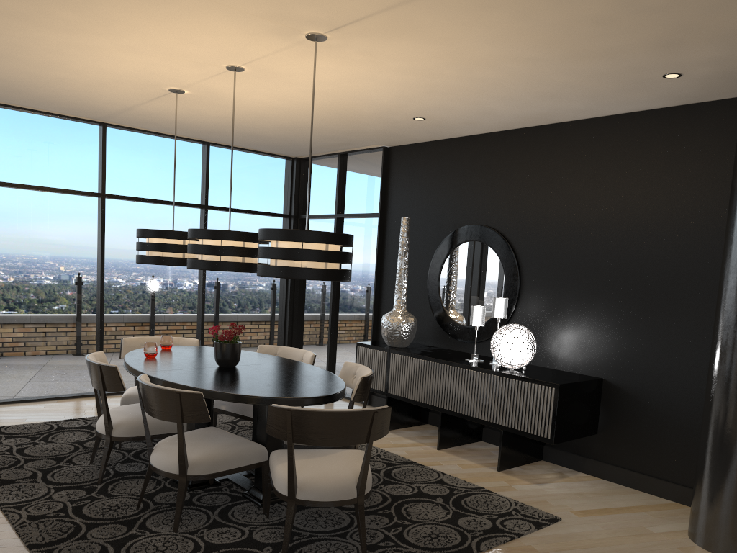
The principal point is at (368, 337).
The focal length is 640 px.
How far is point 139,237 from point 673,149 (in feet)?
12.7

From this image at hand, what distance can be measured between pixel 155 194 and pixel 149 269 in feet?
2.61

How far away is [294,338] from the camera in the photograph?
25.9 feet

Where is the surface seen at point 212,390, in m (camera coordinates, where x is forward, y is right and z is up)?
(3.54, -0.87, -0.30)

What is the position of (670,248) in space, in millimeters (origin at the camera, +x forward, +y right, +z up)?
(4442, 2111, 624)

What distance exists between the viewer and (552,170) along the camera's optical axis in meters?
5.13

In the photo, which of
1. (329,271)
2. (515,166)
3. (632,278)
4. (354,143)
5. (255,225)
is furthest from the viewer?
(255,225)

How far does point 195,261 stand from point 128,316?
9.71 feet

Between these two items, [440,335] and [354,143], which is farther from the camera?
[354,143]

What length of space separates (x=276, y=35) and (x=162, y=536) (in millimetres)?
2783

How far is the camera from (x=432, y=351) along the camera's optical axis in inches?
227

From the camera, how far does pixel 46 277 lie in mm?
6118

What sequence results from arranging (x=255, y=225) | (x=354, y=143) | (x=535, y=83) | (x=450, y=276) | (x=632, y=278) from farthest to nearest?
1. (x=255, y=225)
2. (x=354, y=143)
3. (x=450, y=276)
4. (x=632, y=278)
5. (x=535, y=83)

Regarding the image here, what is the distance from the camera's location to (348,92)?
15.0 feet

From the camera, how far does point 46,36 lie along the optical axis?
375 cm

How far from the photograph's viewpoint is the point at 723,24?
2983 millimetres

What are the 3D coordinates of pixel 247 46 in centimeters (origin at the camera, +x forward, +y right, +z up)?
(371, -71, 170)

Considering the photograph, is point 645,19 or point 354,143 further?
point 354,143

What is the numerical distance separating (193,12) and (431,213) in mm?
3304

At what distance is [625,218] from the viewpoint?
4.68m

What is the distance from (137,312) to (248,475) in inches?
122

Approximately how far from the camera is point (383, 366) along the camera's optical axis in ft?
19.1

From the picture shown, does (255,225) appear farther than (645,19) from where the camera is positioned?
Yes
